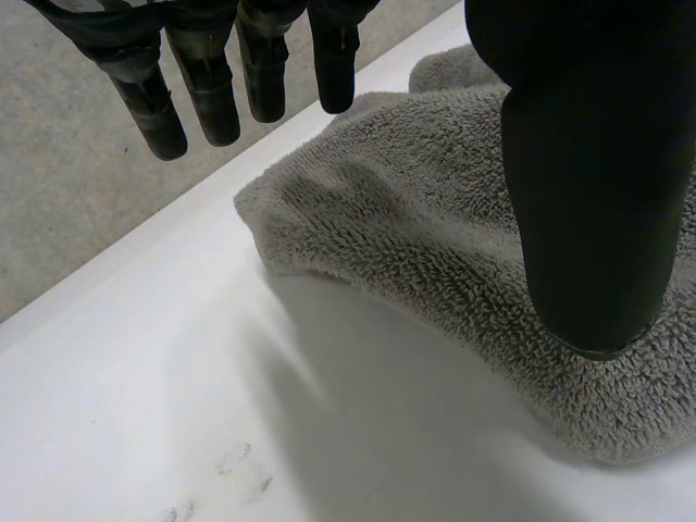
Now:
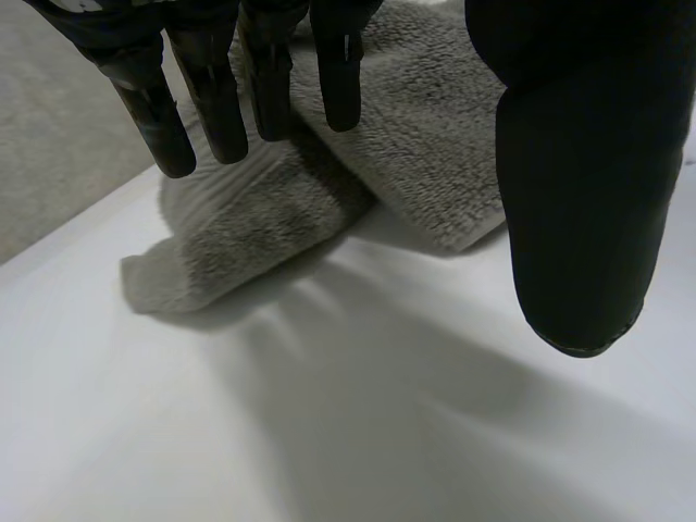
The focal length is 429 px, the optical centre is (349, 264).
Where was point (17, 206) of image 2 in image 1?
[141, 181]
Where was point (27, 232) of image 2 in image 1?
[148, 204]
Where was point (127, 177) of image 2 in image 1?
[231, 156]
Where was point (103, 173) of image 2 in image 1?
[211, 151]
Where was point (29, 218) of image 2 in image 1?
[150, 191]
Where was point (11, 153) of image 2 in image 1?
[138, 134]
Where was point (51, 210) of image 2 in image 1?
[167, 185]
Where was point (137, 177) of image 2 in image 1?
[240, 156]
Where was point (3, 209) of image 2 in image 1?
[130, 183]
